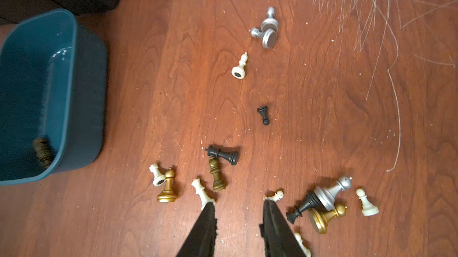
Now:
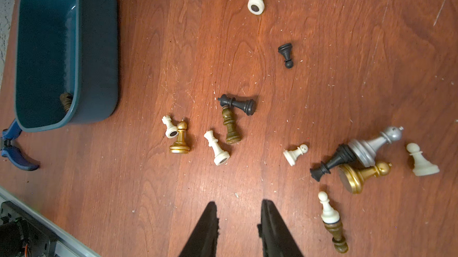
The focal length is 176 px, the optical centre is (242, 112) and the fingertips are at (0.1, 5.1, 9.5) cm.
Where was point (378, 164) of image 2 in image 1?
[337, 207]
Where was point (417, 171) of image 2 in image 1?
[365, 212]
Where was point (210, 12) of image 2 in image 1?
[199, 71]
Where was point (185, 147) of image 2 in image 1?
[172, 195]
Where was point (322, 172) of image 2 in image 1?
[296, 216]
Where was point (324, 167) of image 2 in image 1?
[297, 211]
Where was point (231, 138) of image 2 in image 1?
[217, 187]
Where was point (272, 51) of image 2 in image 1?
[252, 109]
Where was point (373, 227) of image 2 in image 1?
out of view
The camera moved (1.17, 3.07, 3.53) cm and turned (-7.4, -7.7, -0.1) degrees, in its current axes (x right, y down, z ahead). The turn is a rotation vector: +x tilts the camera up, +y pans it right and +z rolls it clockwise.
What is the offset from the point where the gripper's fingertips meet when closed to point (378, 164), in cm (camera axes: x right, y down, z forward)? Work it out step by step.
In image 1: (337, 207)
Lens distortion: small, but non-square pixels can throw off triangulation
Depth by eye ≈ 15.3 cm
Right of the camera ≈ 11.9 cm
Down from the camera ≈ 4.2 cm
Offset = (right, down, depth) - fingertips = (11.9, 4.2, 15.3) - (0.1, 5.1, 9.5) = (11.8, -0.9, 5.8) cm
If I closed now, would that point be between the fingertips? no
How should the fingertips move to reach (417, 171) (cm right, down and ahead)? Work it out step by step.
In image 1: (365, 212)
Lens distortion: small
With the camera's turn undone = (365, 212) rotated by (7.4, 7.7, 0.1) degrees = (394, 193)
Parallax in x = 394 - 417 = -23 px
Pixels from centre = 394 - 242 = 152 px
Depth = (focal length · move right - pixels from centre · move ahead) / parallax = (176 · 1.17 - 152 · 3.53) / (-23) = (205.92 - 536.56) / (-23) = -330.64 / (-23) = 14.4 cm
Right of the camera ≈ 14.4 cm
Down from the camera ≈ 4.5 cm
Offset = (right, down, depth) - fingertips = (14.4, 4.5, 14.4) - (0.1, 5.1, 9.5) = (14.3, -0.6, 4.9) cm
If I closed now, would that point be between the fingertips? no
